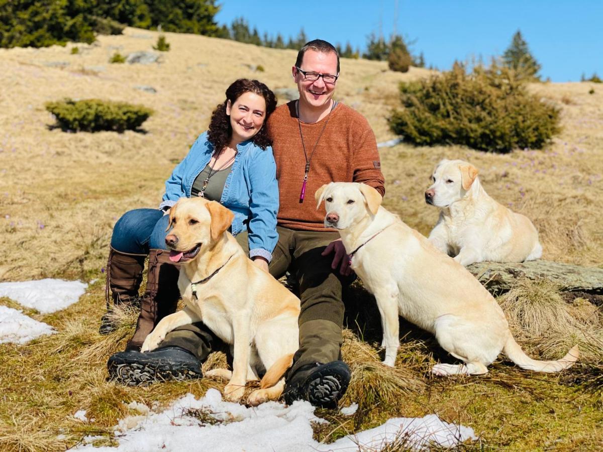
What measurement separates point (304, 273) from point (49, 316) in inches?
110

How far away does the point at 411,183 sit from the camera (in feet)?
33.3

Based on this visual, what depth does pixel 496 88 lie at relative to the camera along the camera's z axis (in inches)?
521

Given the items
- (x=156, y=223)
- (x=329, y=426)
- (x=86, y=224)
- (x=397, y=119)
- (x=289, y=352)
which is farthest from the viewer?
(x=397, y=119)

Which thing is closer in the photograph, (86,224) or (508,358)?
(508,358)

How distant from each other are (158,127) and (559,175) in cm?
1465

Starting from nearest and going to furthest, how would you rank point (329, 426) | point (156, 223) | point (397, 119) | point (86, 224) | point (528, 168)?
1. point (329, 426)
2. point (156, 223)
3. point (86, 224)
4. point (528, 168)
5. point (397, 119)

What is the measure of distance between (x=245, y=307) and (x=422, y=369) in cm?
142

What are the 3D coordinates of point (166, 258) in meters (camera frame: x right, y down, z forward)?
(-1.13, 0.27, 3.81)

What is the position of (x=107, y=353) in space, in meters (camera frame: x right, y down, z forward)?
(-1.57, 1.04, 3.72)

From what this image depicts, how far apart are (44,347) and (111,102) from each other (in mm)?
15509

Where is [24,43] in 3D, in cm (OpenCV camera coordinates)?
(-2284, -1504, 3778)

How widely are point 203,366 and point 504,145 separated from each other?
414 inches

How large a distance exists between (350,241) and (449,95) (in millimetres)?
10810

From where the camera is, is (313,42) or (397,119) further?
(397,119)

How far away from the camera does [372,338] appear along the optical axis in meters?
4.08

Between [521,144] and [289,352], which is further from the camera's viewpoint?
[521,144]

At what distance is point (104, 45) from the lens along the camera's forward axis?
130 ft

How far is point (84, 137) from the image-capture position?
15.6 metres

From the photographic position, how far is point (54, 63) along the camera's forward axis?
2866 centimetres

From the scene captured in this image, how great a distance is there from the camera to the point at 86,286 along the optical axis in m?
5.66

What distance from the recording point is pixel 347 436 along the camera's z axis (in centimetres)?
258

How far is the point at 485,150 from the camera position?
1193 cm
